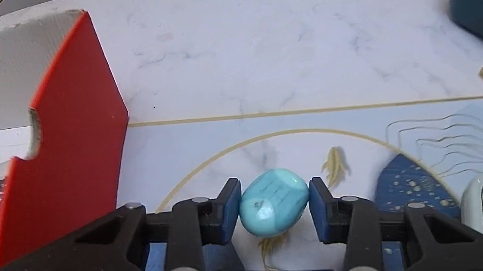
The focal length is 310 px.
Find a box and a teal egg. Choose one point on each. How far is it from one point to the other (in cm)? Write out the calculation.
Box: pixel (63, 58), depth ≈ 14.3 cm
Teal egg: pixel (274, 202), depth ≈ 14.5 cm
Gap in the image plane ≈ 14.2 cm
Depth gap = 14.5 − 14.3 = 0.2 cm
Distance = √(gap in the image plane² + depth gap²) = √(14.2² + 0.2²) = 14.2 cm
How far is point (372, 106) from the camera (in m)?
0.272
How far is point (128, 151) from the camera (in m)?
0.228
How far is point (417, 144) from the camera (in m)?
0.243
